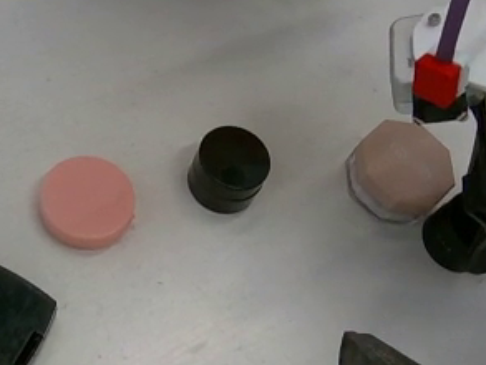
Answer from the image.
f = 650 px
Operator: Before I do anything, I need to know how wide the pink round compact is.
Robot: Best guess: 0.054 m.
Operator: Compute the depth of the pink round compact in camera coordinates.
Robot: The pink round compact sits about 0.379 m away.
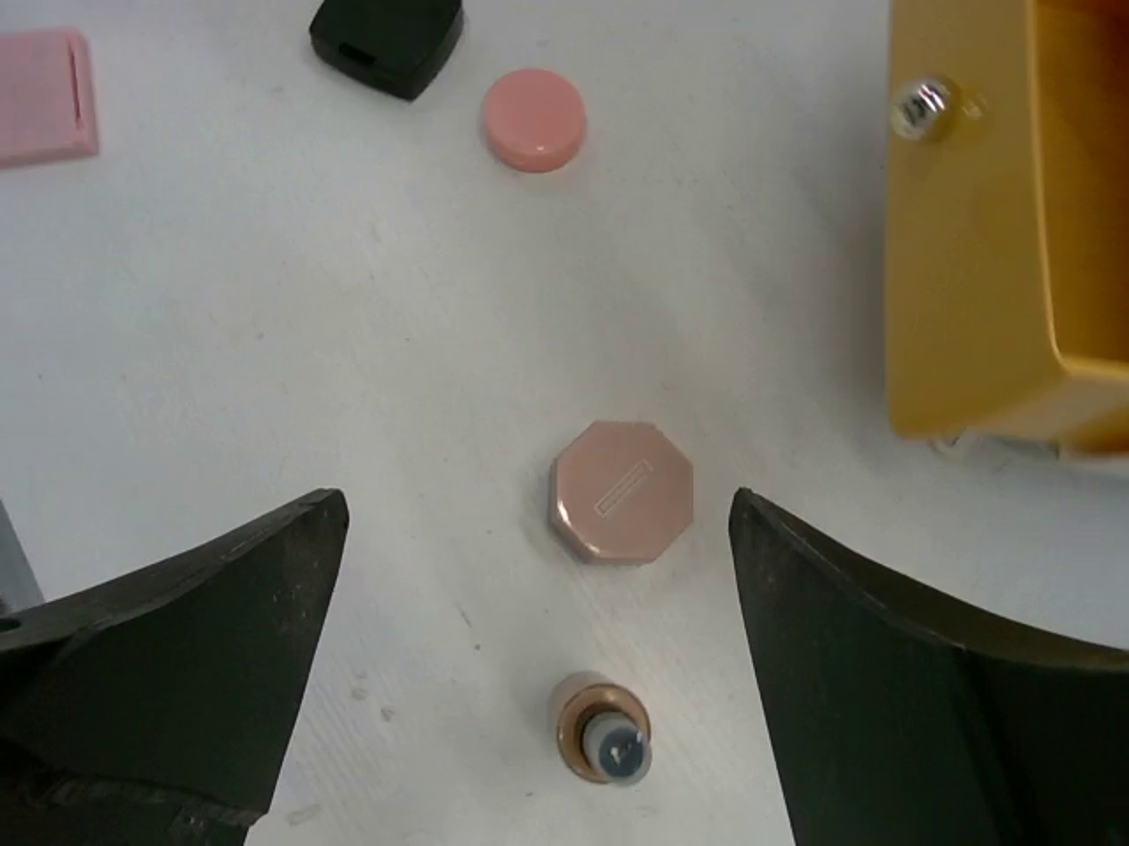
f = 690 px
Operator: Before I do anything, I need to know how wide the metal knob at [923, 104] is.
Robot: Best guess: 0.020 m.
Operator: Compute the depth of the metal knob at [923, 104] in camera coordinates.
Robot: The metal knob at [923, 104] sits about 0.237 m away.
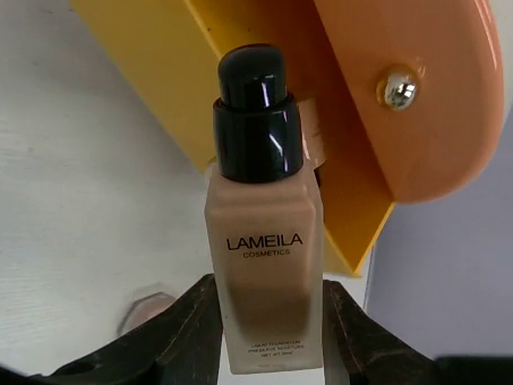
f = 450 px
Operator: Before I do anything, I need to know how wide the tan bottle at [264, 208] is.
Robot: Best guess: 0.030 m.
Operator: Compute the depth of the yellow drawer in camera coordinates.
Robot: The yellow drawer sits about 0.182 m away.
